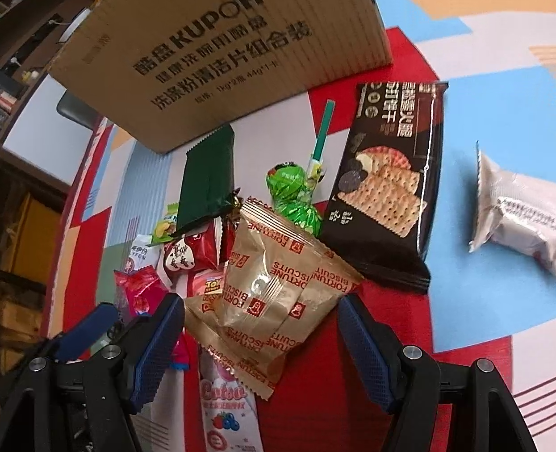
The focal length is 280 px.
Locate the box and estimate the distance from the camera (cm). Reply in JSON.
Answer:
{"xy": [231, 31], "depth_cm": 13.5}

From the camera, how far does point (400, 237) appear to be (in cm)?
11.1

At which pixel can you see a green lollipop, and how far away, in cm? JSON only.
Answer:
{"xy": [293, 191], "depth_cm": 14.3}

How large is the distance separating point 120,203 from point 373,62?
0.930 feet

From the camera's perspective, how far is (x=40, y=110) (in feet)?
2.261

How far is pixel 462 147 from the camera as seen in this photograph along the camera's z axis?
12.2 centimetres

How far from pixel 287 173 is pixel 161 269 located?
12.5 centimetres

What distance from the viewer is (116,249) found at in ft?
0.801

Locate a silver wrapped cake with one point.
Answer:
(525, 218)

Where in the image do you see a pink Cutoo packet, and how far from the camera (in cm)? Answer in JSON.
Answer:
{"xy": [231, 419], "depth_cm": 11.6}

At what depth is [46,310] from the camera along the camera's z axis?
0.302 m

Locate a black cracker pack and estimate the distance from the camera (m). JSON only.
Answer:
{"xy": [391, 178], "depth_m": 0.121}

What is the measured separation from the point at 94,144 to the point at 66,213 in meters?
0.142

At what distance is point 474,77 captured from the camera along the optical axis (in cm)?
12.8

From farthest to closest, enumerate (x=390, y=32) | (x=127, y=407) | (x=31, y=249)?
1. (x=31, y=249)
2. (x=390, y=32)
3. (x=127, y=407)

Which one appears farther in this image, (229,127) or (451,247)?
(229,127)

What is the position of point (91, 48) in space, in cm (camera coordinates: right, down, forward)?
(-12.5, -12.2, 12.6)

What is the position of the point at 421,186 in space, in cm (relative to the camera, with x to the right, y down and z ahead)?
(6.6, -1.7, 11.3)

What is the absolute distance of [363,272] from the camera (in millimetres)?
123

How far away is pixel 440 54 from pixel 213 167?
19.0 cm

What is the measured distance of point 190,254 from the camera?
161mm
